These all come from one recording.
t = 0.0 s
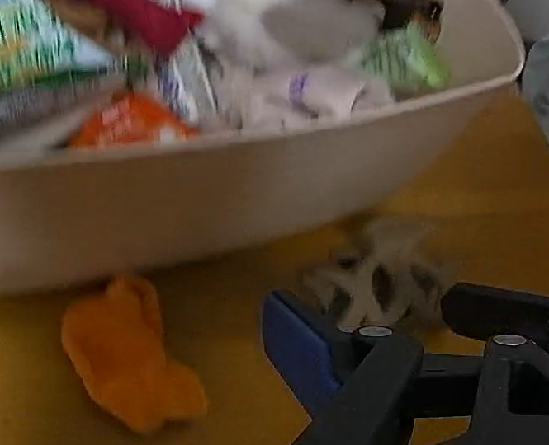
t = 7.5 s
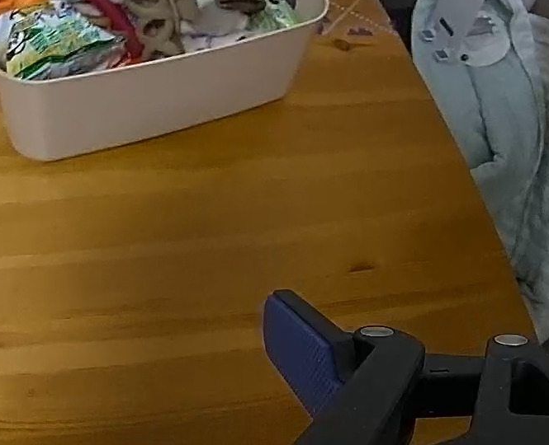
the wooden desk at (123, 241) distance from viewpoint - 49.4 centimetres
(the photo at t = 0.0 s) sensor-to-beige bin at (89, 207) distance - 18.1 centimetres
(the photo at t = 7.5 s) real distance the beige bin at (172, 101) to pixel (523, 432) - 45.1 centimetres
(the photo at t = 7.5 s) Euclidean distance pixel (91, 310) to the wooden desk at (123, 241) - 6.6 centimetres
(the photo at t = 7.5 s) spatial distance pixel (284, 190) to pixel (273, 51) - 12.9 centimetres
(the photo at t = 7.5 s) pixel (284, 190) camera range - 56.1 centimetres
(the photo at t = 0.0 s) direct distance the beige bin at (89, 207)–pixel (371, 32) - 13.5 centimetres
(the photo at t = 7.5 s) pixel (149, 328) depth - 46.4 centimetres
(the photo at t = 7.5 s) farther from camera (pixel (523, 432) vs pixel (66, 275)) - pixel (66, 275)
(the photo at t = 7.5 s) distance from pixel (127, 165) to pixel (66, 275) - 11.7 centimetres
